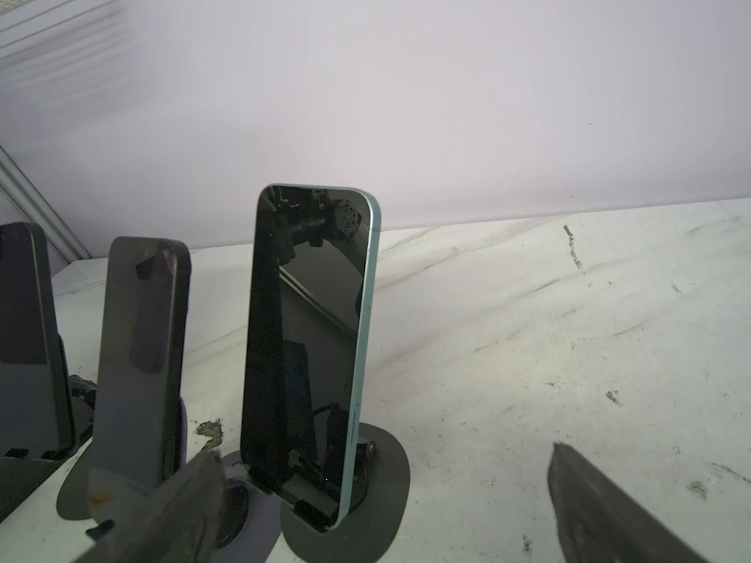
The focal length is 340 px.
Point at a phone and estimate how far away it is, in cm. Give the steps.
Pixel: (317, 225)
Edges: (290, 505), (321, 187)
Size in the image = √((321 − 290)² + (505 − 187)²) = 320 px
Real size ≈ 14.4 cm
Depth = focal length × real size ÷ size in the image = 340 × 14.4 ÷ 320 = 15.3 cm
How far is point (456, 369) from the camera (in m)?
0.27
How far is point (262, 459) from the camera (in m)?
0.18
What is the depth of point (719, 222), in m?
0.32
